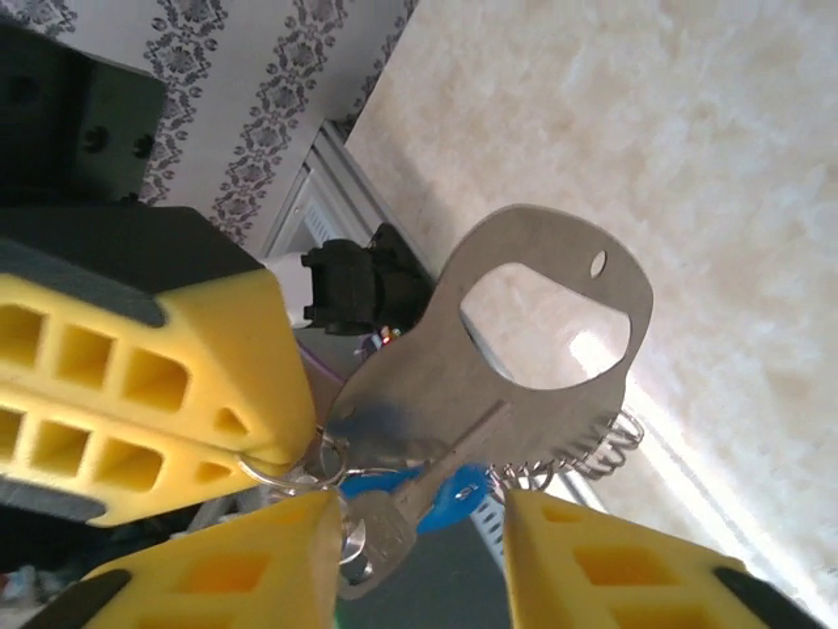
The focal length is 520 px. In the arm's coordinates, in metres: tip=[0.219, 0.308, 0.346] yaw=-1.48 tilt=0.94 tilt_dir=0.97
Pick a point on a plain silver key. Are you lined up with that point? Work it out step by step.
Plain silver key: at (393, 526)
Going straight down, the gripper lands at: (801, 407)
Offset right in the image ≈ -0.021 m
Offset up in the image ≈ -0.009 m
Image right, in the arm's axes = (cos(yaw), sin(yaw)) = (cos(-1.48), sin(-1.48)) = (0.091, -0.996)
Image up, in the arm's axes = (-sin(yaw), cos(yaw)) = (0.996, 0.091)
Move = offset right · image right + offset up · image up = -0.021 · (0.091, -0.996) + (-0.009) · (0.996, 0.091) = (-0.011, 0.020) m
Goal = tip + move = (0.219, 0.308) + (-0.011, 0.020) = (0.208, 0.328) m
Length of the move = √((-0.011)² + 0.020²) = 0.023 m
Lined up (within 0.02 m)? 0.023 ≥ 0.02, so no
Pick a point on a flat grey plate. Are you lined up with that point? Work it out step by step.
Flat grey plate: at (524, 354)
Going straight down, the gripper lands at: (801, 407)
Offset right in the image ≈ -0.208 m
Offset up in the image ≈ 0.039 m
Image right, in the arm's axes = (cos(yaw), sin(yaw)) = (cos(-1.48), sin(-1.48)) = (0.091, -0.996)
Image up, in the arm's axes = (-sin(yaw), cos(yaw)) = (0.996, 0.091)
Move = offset right · image right + offset up · image up = -0.208 · (0.091, -0.996) + 0.039 · (0.996, 0.091) = (0.020, 0.211) m
Goal = tip + move = (0.219, 0.308) + (0.020, 0.211) = (0.239, 0.519) m
Length of the move = √(0.020² + 0.211²) = 0.212 m
Lined up (within 0.02 m)? 0.212 ≥ 0.02, so no
